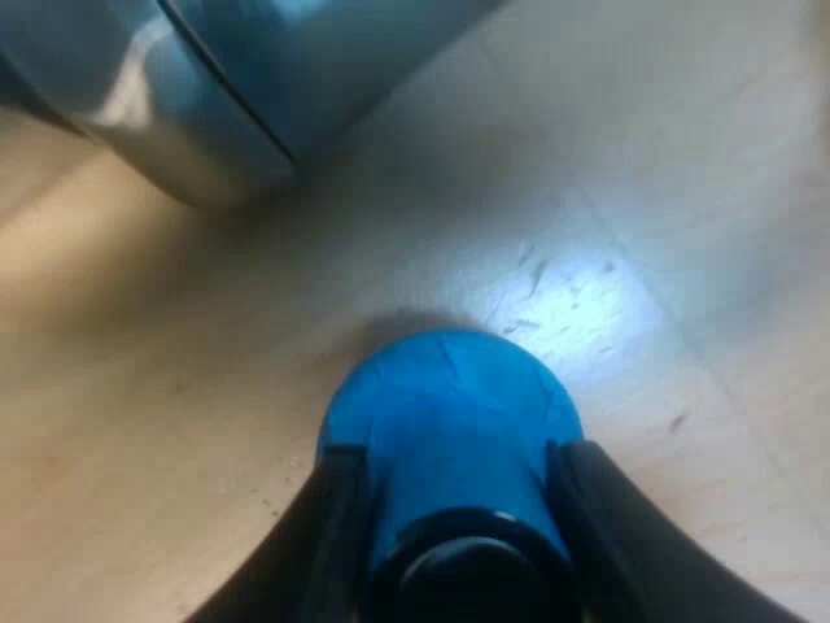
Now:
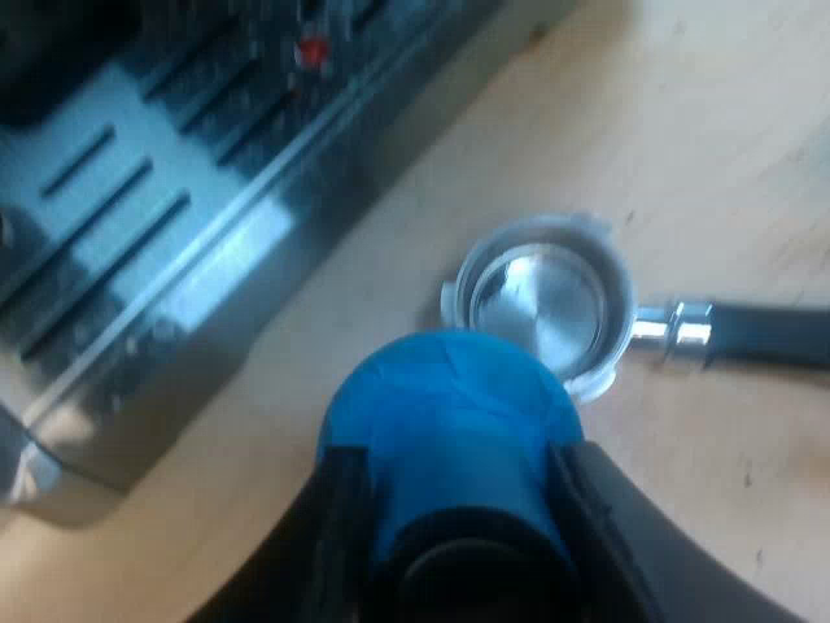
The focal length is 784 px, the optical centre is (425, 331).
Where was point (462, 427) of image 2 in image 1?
moved
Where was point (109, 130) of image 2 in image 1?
out of view
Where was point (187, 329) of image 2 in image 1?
out of view
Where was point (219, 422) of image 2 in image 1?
[443, 103]
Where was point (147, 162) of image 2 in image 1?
out of view
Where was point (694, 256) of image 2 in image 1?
out of view
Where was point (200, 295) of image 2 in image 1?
out of view
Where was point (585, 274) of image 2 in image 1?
out of view
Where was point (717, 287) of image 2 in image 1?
out of view
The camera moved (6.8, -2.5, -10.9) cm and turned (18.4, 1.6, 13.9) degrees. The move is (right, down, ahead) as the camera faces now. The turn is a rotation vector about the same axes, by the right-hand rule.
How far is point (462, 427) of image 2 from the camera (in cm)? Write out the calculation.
Match in image 1: it moved, so can't triangulate
Depth ~ 11.2 cm
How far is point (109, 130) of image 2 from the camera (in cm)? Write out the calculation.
Match in image 1: out of view, so can't triangulate
Depth ~ 24.3 cm
